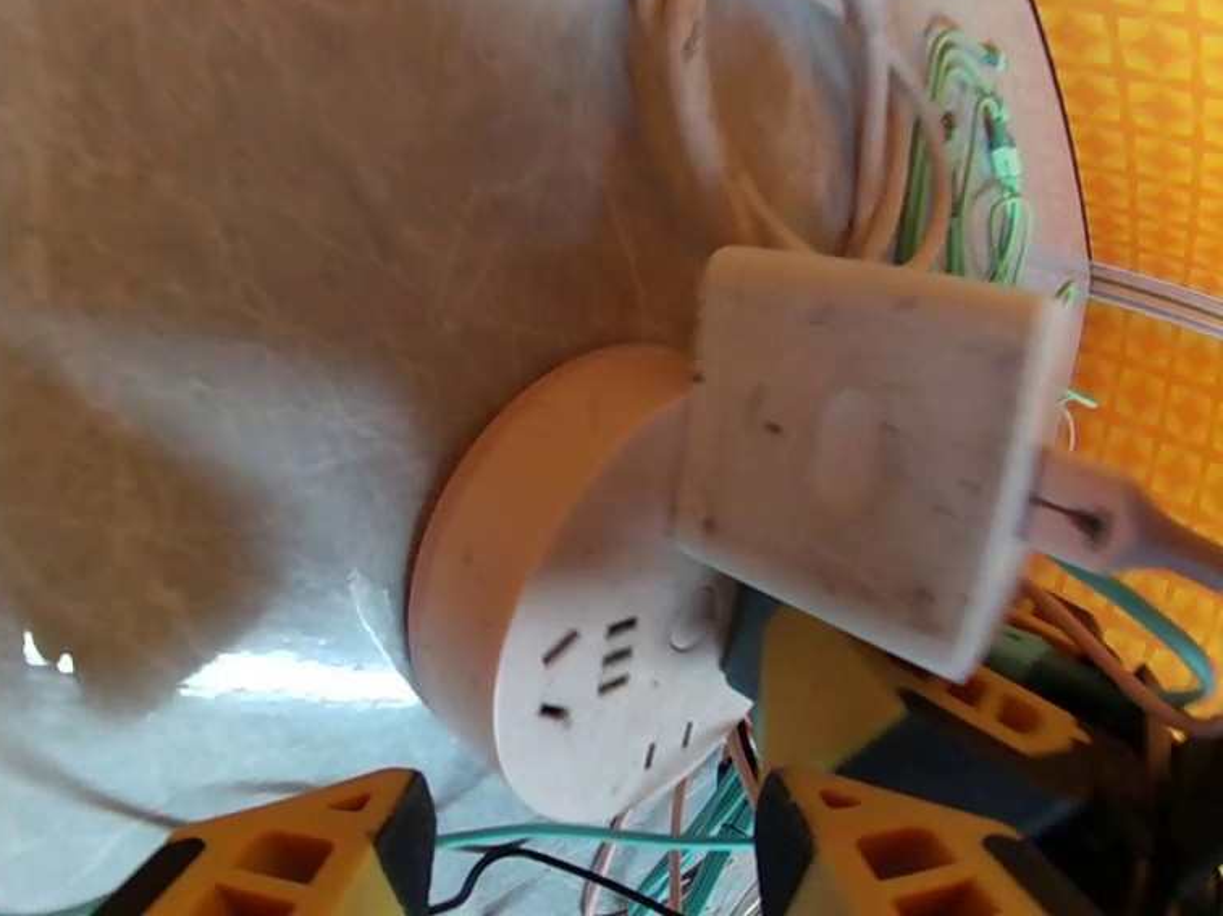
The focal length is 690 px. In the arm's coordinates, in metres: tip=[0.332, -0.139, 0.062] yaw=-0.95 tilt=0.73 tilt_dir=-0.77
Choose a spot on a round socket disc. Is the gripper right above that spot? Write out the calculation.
Round socket disc: pixel (577, 611)
Going straight down, the gripper lands at: (508, 712)
Gap right in the image ~ 0.015 m
Gap up in the image ~ 0.014 m
Image right, in the arm's axes = (cos(yaw), sin(yaw)) = (cos(-0.95), sin(-0.95)) = (0.582, -0.813)
Image up, in the arm's axes = (-sin(yaw), cos(yaw)) = (0.813, 0.582)
Move = gap right * image right + gap up * image up = 0.015 * (0.582, -0.813) + 0.014 * (0.813, 0.582) = (0.020, -0.004) m
New position = tip + move = (0.332, -0.139) + (0.020, -0.004) = (0.352, -0.143) m
Distance to move = sqrt(0.020**2 + (-0.004)**2) = 0.02040 m
Lined up (within 0.02 m)? 0.02040 >= 0.02, so no
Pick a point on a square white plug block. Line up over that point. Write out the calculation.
Square white plug block: pixel (852, 451)
Going straight down, the gripper lands at: (508, 712)
Gap right in the image ~ 0.037 m
Gap up in the image ~ 0.045 m
Image right, in the arm's axes = (cos(yaw), sin(yaw)) = (cos(-0.95), sin(-0.95)) = (0.582, -0.813)
Image up, in the arm's axes = (-sin(yaw), cos(yaw)) = (0.813, 0.582)
Move = gap right * image right + gap up * image up = 0.037 * (0.582, -0.813) + 0.045 * (0.813, 0.582) = (0.058, -0.004) m
New position = tip + move = (0.332, -0.139) + (0.058, -0.004) = (0.390, -0.143) m
Distance to move = sqrt(0.058**2 + (-0.004)**2) = 0.058 m
Lined up already (within 0.02 m)? 0.058 >= 0.02, so no
